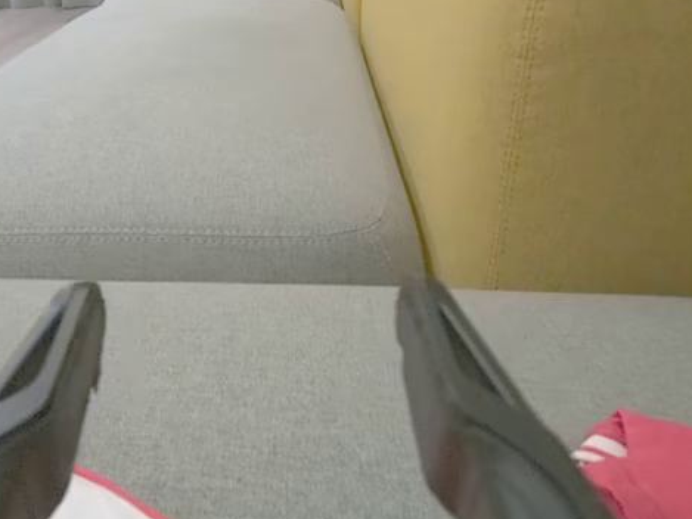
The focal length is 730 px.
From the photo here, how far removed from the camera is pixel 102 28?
1.101 meters

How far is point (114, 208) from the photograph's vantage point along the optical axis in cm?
57.4

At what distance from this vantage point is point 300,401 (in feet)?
1.033

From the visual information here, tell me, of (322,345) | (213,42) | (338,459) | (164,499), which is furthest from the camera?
(213,42)

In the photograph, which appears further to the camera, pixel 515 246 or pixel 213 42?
pixel 213 42

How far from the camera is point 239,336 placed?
367mm

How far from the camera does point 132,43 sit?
0.986 meters

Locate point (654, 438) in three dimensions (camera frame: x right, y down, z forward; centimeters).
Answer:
(11.2, 6.6, 28.6)

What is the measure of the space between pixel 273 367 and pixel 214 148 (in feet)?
1.194

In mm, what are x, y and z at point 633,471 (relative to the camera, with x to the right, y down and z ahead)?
(96, 71, 261)

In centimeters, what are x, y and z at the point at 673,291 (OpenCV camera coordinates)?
(22.4, 2.2, 53.8)

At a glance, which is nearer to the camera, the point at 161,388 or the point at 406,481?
the point at 406,481

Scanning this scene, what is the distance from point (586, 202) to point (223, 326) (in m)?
0.271

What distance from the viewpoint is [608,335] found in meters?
0.395

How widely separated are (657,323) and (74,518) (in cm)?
32.9

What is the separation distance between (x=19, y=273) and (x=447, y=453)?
1.780 feet

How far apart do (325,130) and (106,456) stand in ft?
1.656

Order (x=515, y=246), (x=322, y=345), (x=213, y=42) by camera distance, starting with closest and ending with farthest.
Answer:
(x=322, y=345), (x=515, y=246), (x=213, y=42)

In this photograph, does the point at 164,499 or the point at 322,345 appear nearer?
the point at 164,499

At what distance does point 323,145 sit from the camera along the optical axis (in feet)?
2.302

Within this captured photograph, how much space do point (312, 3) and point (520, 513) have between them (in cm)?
145.4

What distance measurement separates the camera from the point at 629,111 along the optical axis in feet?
1.574

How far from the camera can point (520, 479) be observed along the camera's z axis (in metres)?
0.076
